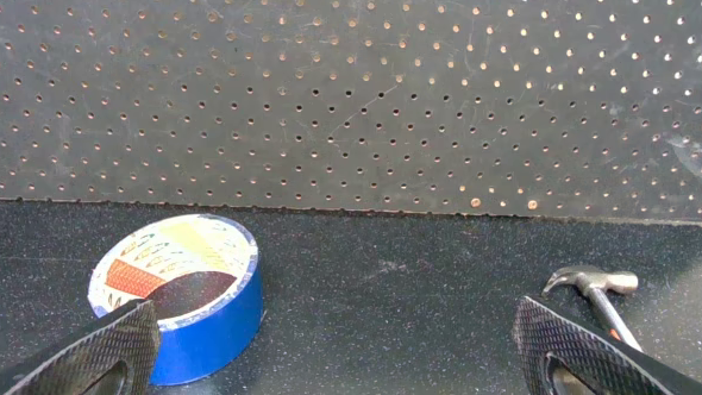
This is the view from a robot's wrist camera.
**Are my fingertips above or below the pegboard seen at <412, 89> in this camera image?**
below

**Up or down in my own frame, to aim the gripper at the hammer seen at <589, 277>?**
down

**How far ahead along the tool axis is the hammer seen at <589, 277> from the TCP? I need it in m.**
0.139

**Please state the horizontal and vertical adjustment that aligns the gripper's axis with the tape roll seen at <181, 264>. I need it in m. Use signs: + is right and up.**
(-0.111, -0.103)

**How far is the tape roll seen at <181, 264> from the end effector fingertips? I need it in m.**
0.203

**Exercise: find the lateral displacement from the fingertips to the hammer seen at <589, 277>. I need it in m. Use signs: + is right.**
+0.175

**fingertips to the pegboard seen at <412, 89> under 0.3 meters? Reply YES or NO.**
YES

